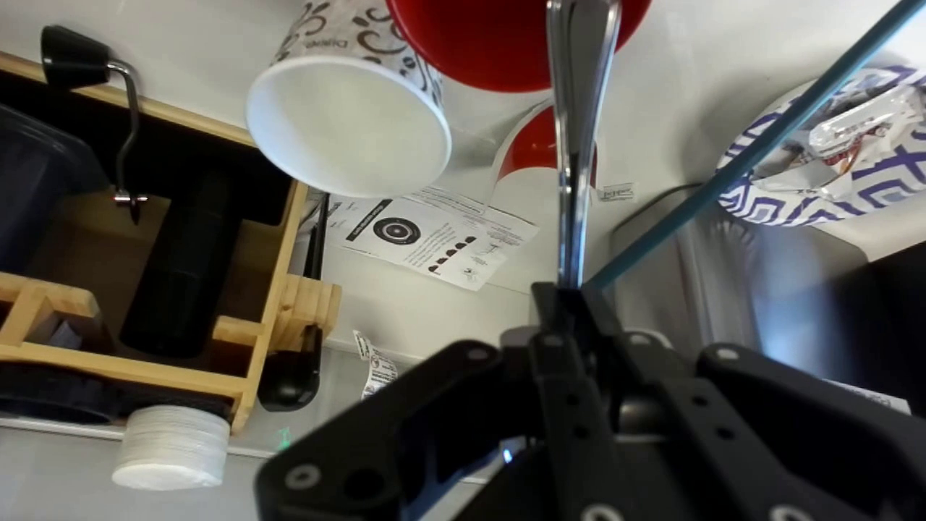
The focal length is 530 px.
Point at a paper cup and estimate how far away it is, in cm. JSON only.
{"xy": [349, 129], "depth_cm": 23.0}
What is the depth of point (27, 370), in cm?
28.1
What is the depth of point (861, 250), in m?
0.49
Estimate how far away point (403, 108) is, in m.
0.22
